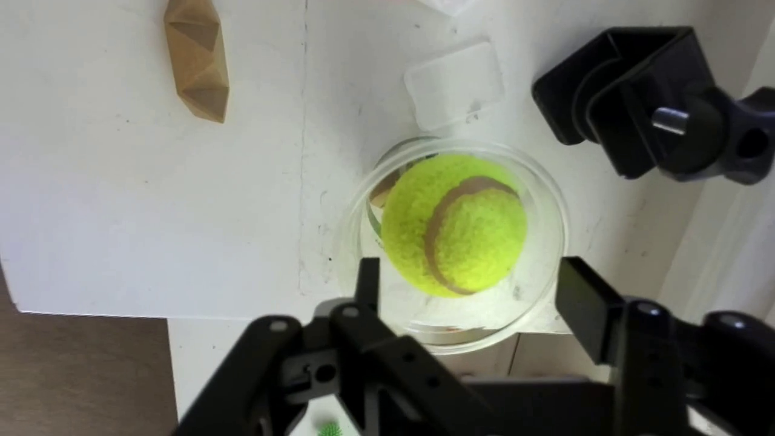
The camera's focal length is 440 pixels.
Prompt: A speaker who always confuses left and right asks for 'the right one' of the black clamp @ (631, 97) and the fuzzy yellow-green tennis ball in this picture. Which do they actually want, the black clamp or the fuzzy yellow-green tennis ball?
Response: The fuzzy yellow-green tennis ball.

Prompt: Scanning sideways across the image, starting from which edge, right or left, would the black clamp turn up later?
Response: Left.

